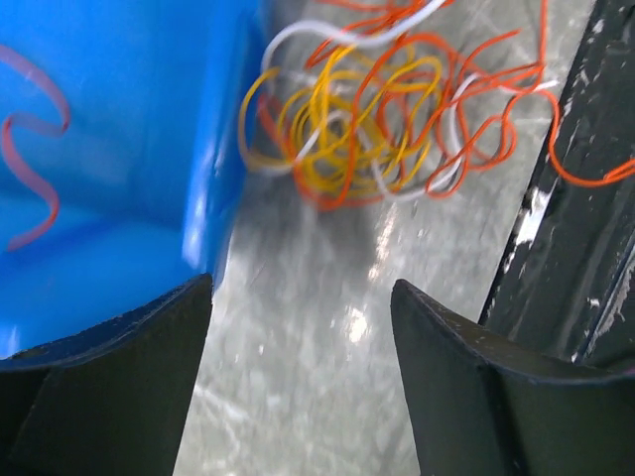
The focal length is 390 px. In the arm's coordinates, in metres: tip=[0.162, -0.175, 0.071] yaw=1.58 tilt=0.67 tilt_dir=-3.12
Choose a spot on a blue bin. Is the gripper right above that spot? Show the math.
Blue bin: pixel (153, 74)
Where the gripper would land: (307, 249)
Gap right in the picture ≈ -0.075 m
Gap up in the picture ≈ 0.088 m
Picture right, in the arm's axes = (cos(yaw), sin(yaw)) = (cos(1.58), sin(1.58)) = (-0.009, 1.000)
Picture up, in the arm's axes = (-sin(yaw), cos(yaw)) = (-1.000, -0.009)
Move = gap right * picture right + gap up * picture up = -0.075 * (-0.009, 1.000) + 0.088 * (-1.000, -0.009) = (-0.087, -0.076) m
New position = tip + move = (0.162, -0.175) + (-0.087, -0.076) = (0.075, -0.251) m
Distance to move = sqrt((-0.087)^2 + (-0.076)^2) = 0.116 m
Lined up (within 0.02 m)? 0.116 >= 0.02, so no
